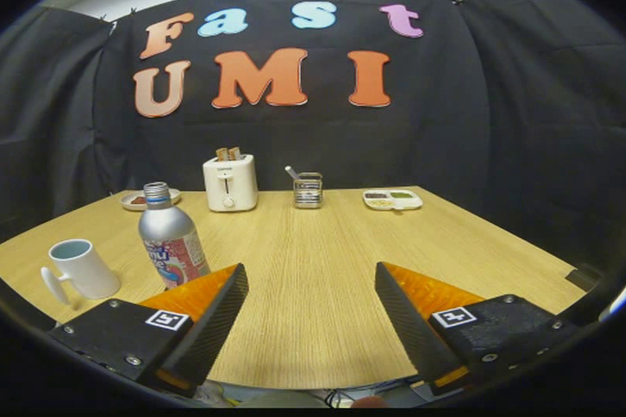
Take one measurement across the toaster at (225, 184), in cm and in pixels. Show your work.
Actual size ≈ 15.7 cm
Opposite edges: (205, 187), (256, 181)
Apparent size = √((256 − 205)² + (187 − 181)²) = 51 px
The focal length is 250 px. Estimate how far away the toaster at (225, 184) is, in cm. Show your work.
Distance from the camera = focal length × actual size / apparent size = 250 × 15.7 / 51 = 77.0 cm
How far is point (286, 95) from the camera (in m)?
0.897
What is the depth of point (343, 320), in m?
0.248
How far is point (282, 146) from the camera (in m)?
0.939
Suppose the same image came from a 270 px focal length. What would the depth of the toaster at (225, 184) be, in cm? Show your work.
Distance from the camera = focal length × actual size / apparent size = 270 × 15.7 / 51 = 83.1 cm
